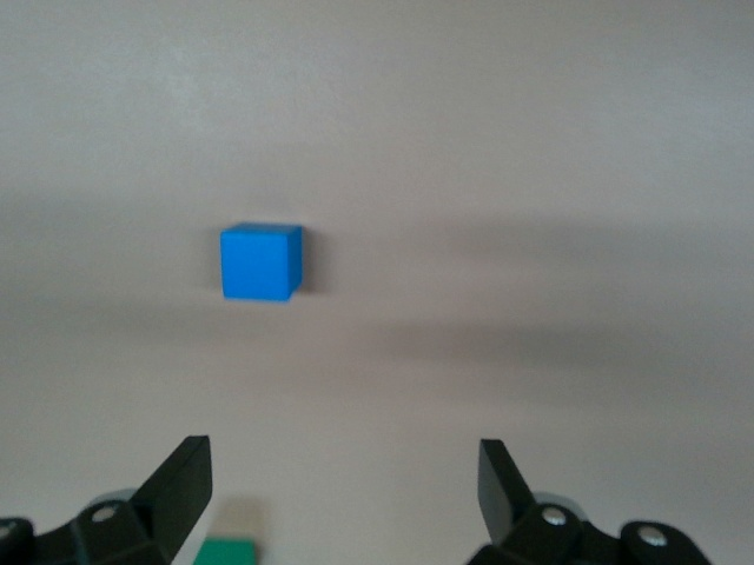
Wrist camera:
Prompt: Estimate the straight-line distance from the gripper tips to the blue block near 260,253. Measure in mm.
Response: 193 millimetres.

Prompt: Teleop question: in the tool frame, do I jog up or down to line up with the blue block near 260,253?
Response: Up.

